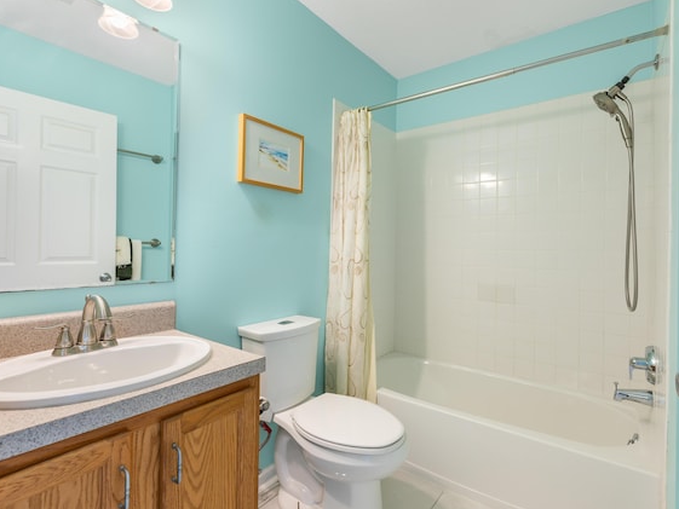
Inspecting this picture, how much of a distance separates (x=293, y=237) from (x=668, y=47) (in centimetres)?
162

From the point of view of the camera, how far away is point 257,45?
159cm

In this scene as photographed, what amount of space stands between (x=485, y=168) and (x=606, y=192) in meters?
0.68

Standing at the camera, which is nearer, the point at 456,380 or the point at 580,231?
the point at 580,231

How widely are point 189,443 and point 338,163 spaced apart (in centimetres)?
156

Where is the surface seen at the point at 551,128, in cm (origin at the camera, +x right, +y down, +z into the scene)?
(127, -75, 196)

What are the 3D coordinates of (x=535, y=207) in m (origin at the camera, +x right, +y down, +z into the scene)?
(1.20, -0.29, 2.01)

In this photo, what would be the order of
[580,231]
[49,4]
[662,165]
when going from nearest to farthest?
[49,4] < [662,165] < [580,231]

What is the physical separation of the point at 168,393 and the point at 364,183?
1.42m

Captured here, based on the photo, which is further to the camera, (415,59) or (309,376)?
(415,59)

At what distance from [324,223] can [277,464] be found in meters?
1.22

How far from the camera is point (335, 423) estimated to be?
4.35 feet

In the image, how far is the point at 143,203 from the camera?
49.2 inches

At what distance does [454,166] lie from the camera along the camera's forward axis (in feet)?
7.60

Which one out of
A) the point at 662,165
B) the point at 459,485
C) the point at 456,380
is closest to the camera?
the point at 662,165

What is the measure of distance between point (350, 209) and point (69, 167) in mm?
1206

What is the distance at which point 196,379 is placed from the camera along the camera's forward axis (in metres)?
0.83

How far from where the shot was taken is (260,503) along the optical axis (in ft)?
5.13

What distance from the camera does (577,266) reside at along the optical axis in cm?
188

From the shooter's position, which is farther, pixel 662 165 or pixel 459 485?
pixel 459 485

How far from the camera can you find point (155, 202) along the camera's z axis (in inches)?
50.2

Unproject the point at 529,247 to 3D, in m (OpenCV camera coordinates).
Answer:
(1.18, -0.04, 2.04)

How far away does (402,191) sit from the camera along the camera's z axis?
2569mm
